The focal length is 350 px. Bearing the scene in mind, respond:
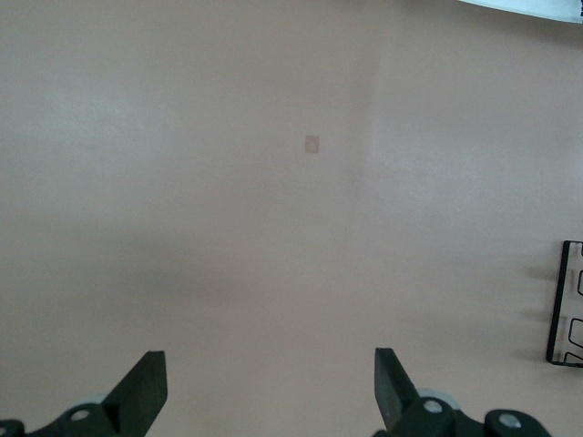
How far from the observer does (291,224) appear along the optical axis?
62.0 centimetres

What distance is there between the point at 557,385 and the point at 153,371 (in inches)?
30.59

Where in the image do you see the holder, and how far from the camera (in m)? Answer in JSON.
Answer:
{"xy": [566, 306], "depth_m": 0.631}

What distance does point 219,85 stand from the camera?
0.60 m

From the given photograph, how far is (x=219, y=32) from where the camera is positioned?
1.949 feet

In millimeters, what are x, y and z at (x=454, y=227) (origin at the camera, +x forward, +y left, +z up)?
(622, -282, -8)

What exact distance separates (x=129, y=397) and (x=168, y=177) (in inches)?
21.19

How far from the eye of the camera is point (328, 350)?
63.7cm

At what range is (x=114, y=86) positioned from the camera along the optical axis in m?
0.60

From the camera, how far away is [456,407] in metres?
0.64

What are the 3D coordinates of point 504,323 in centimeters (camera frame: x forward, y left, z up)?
(63.5, -38.1, -18.4)

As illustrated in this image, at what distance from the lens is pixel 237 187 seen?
614 millimetres

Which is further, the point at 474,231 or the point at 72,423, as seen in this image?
the point at 474,231

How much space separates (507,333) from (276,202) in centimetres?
48.2

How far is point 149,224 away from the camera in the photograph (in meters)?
0.62

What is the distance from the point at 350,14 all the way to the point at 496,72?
0.884ft

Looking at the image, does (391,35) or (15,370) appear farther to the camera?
(15,370)

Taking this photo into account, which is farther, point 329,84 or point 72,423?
point 329,84
